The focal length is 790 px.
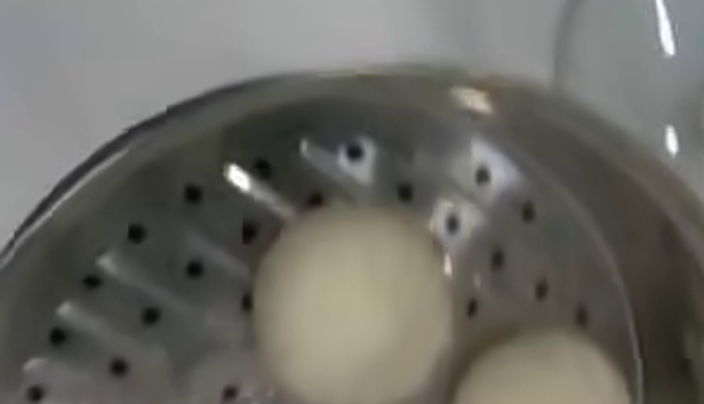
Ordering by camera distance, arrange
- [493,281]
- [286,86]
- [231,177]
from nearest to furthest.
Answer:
1. [286,86]
2. [231,177]
3. [493,281]

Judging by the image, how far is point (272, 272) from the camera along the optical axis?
0.285 metres

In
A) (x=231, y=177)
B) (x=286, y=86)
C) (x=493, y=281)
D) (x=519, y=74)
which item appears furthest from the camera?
(x=519, y=74)

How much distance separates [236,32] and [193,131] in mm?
177

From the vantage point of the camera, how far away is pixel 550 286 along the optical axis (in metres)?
0.332

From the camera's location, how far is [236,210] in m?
0.290

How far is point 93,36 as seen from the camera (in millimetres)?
415

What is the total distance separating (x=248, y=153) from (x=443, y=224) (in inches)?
3.27

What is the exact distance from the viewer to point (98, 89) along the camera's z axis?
41.7 cm

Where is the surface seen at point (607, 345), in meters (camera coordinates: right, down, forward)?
(0.111, 0.063, 0.343)

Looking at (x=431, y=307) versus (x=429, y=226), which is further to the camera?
(x=429, y=226)

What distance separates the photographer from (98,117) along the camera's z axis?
41.7 centimetres

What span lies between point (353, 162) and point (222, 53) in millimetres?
163

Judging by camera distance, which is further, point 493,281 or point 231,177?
point 493,281

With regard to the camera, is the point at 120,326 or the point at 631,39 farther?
the point at 631,39

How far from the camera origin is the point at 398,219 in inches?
11.73

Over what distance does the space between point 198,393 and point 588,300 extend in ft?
0.551

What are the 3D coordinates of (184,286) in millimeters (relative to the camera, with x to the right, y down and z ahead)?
(-62, 31, 287)

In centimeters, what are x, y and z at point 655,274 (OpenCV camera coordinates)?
(12.2, 3.0, 32.1)

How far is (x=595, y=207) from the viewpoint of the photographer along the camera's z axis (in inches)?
12.77

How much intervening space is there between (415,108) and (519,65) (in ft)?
0.683

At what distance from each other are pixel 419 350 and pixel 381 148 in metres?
0.079

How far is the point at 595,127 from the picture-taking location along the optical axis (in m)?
0.247
